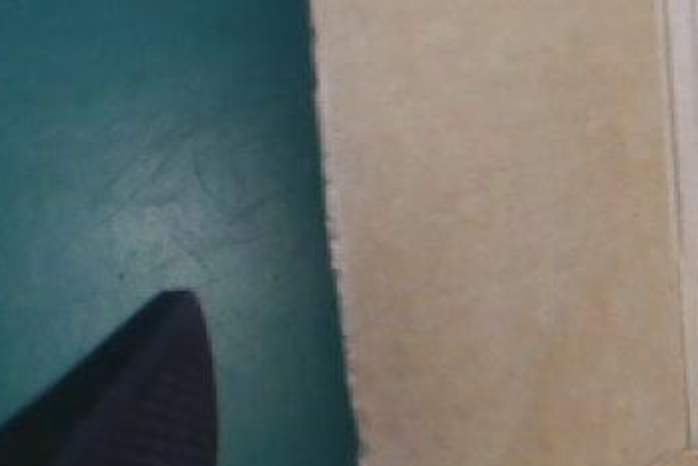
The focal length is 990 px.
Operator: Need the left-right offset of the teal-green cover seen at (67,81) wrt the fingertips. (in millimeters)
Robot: Should be 102 millimeters left.
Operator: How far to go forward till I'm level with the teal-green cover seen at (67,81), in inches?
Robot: 5.8 inches ahead.
